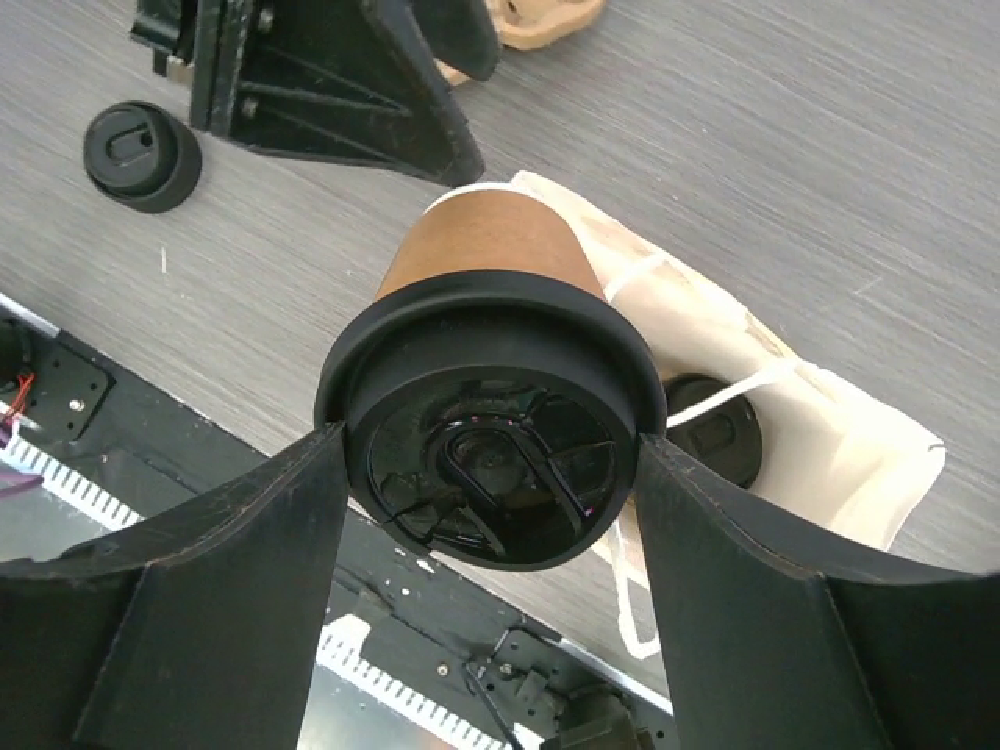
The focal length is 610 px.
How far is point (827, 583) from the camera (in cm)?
6.2
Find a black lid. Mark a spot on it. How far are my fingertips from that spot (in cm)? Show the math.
Where the fingertips would meet: at (490, 448), depth ≈ 14.9 cm
Black lid: at (141, 152), depth ≈ 50.7 cm
Ahead = object depth − fingertip depth = 50.7 − 14.9 = 35.8 cm
Right of the fingertips ≈ -30.0 cm
Down from the fingertips ≈ -20.4 cm
Distance = √(ahead² + right² + down²) = √(35.8² + (-30.0)² + (-20.4)²) = 51.0 cm
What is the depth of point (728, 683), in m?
0.087
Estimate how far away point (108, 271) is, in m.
0.548
